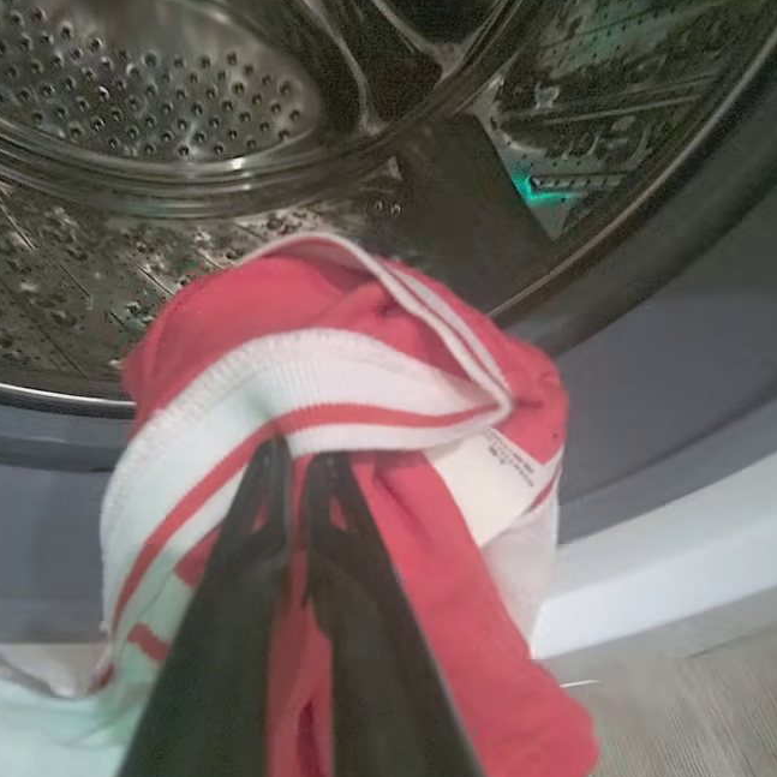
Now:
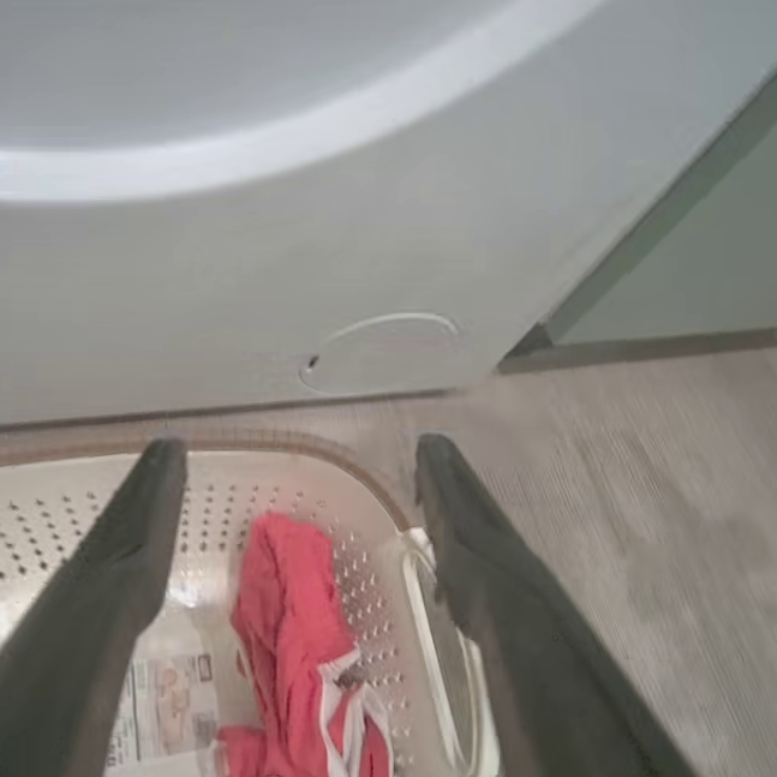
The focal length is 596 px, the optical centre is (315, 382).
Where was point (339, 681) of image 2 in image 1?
out of view
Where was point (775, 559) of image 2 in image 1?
out of view
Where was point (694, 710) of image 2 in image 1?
out of view
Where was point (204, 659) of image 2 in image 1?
out of view
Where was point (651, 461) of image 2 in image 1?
out of view
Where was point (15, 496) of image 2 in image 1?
out of view
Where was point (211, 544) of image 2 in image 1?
out of view
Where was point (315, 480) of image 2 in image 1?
out of view
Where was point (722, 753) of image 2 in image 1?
out of view
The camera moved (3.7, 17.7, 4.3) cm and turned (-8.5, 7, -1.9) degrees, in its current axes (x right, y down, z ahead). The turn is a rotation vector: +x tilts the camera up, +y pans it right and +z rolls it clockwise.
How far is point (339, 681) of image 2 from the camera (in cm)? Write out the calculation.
In image 1: out of view, so can't triangulate
Depth by eye ≈ 33.1 cm
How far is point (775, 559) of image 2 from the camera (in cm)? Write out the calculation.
In image 1: out of view, so can't triangulate
Depth by eye ≈ 51.7 cm
